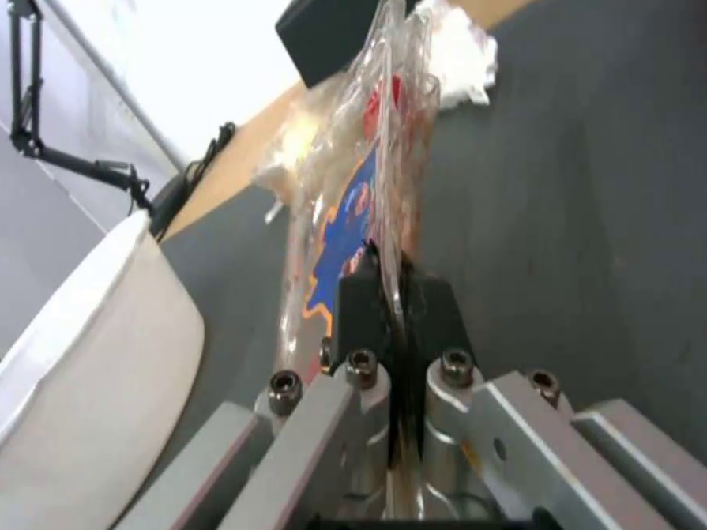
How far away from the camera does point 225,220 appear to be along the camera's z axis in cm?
51.1

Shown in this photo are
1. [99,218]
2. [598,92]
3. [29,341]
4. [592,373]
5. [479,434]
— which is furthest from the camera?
[99,218]

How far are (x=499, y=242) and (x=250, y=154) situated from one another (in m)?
0.51

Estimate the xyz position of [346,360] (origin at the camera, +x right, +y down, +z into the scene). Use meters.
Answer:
(-0.002, 0.018, 0.094)

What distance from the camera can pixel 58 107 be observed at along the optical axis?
0.95m

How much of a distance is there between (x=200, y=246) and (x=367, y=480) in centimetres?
48.1

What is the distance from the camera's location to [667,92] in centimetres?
19.8

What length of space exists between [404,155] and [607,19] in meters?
0.21

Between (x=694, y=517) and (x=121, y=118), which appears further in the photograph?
(x=121, y=118)

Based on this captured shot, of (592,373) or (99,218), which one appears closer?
(592,373)

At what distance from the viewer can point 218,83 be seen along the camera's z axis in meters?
0.80

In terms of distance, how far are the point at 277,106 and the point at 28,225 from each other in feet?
2.73

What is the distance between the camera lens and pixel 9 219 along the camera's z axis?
1013 mm

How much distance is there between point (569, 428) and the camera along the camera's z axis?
0.226 ft

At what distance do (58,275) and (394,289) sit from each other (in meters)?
1.26

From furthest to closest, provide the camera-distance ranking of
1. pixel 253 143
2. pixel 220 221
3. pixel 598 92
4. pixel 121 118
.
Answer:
pixel 121 118 → pixel 253 143 → pixel 220 221 → pixel 598 92

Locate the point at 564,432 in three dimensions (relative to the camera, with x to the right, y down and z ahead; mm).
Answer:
(37, 22, 68)

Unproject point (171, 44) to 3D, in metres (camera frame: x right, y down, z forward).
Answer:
(-0.372, -0.338, 0.786)

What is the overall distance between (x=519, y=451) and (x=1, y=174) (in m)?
1.39

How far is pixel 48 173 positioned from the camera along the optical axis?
44.38 inches

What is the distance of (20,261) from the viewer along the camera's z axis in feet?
3.28

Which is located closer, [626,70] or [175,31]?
[626,70]

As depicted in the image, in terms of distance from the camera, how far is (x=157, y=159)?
962 millimetres
